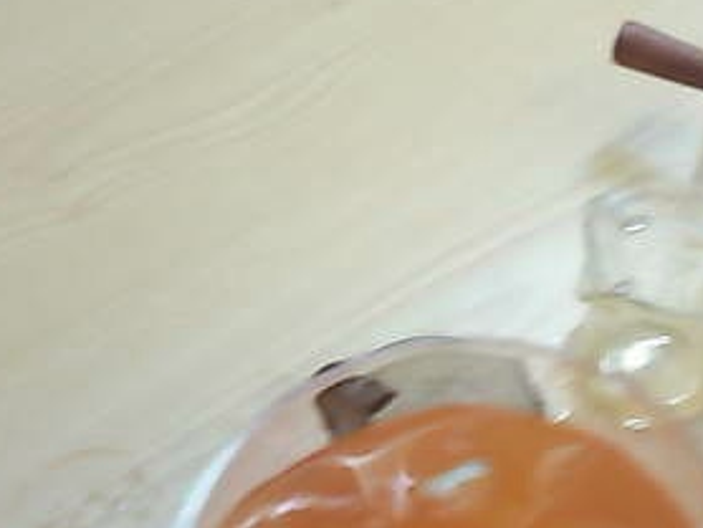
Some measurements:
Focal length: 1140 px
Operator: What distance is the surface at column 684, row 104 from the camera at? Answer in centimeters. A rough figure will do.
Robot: The depth is 49 centimeters.
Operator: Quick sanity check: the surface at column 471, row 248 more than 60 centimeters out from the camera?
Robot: nope
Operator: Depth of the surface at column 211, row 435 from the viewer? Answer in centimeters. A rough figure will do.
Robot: It's about 38 centimeters away.
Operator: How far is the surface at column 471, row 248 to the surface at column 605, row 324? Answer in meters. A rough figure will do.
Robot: It's about 0.06 meters.
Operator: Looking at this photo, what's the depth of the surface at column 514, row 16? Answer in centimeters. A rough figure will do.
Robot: Roughly 54 centimeters.
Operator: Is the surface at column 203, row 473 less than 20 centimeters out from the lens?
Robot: nope
